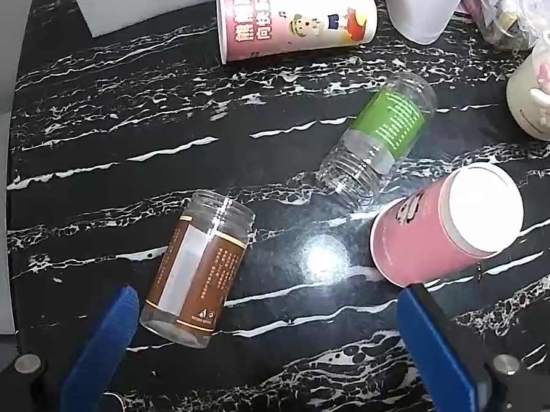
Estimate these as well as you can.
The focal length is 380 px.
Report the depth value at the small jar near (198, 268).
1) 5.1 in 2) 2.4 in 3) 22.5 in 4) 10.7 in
4) 10.7 in
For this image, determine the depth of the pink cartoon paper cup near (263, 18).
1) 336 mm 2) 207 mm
1) 336 mm
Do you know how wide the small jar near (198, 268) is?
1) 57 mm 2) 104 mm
1) 57 mm
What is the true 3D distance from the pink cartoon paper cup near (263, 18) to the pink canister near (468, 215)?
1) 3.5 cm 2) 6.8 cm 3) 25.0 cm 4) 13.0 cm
3) 25.0 cm
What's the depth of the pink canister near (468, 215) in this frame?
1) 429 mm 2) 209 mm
2) 209 mm
